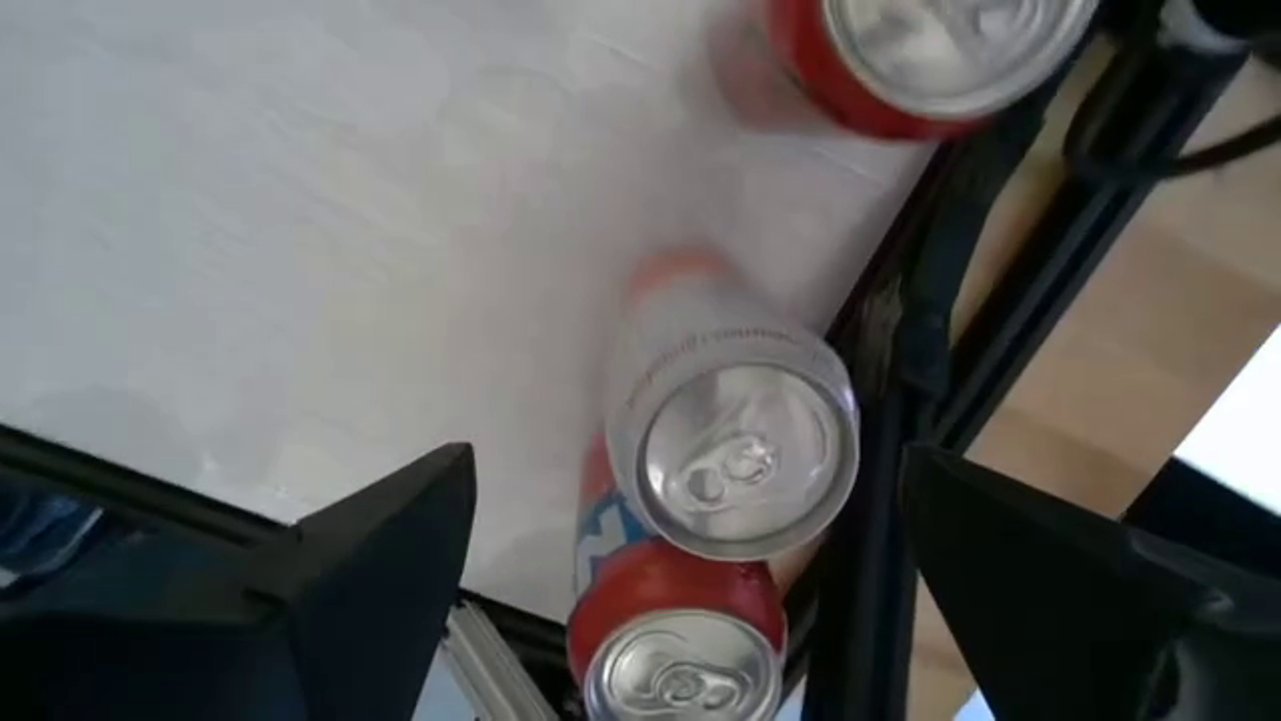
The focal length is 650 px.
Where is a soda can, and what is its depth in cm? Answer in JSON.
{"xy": [677, 621], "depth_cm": 17.0}
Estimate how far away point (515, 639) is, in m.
0.32
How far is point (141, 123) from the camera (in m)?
0.24
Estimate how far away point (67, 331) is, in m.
0.27
